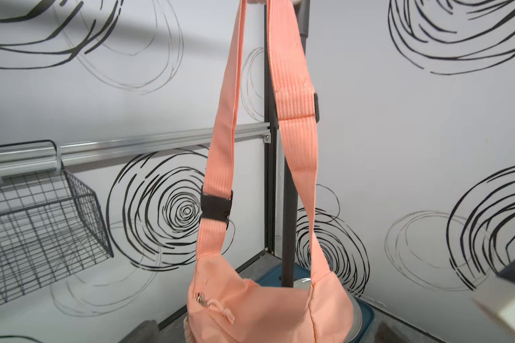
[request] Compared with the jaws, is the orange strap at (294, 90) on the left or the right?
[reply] right
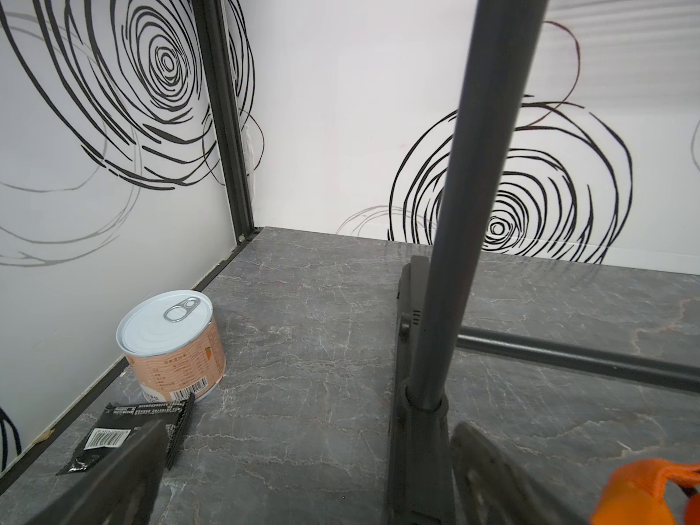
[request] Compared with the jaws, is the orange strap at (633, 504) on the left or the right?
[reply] right
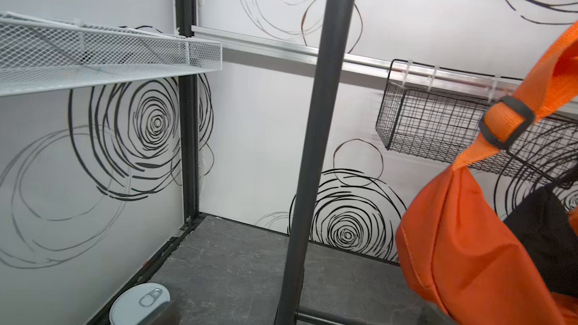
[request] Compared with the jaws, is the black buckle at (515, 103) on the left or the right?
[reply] right
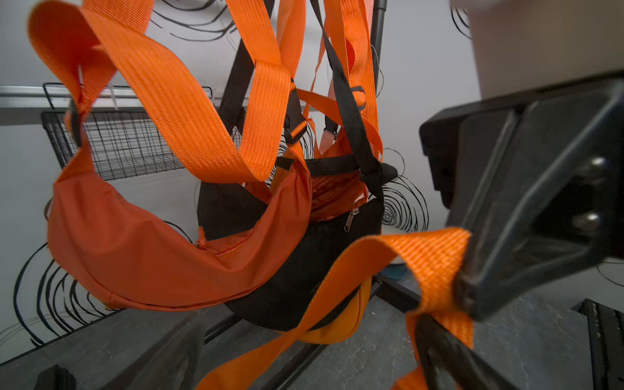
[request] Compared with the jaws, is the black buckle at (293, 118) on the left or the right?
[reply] left
